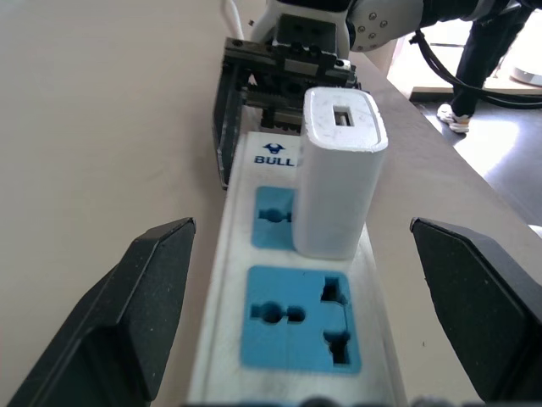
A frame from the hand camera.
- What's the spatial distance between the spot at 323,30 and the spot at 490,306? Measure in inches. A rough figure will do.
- ~7 inches
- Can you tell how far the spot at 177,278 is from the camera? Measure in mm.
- The spot at 177,278 sits about 90 millimeters away.
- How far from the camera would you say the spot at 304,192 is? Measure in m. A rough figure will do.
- The depth is 0.10 meters.
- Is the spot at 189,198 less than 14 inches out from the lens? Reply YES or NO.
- YES
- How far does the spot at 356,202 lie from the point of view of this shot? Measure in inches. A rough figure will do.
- About 4 inches from the camera.
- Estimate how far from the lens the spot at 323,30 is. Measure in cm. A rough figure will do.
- Roughly 19 centimeters.
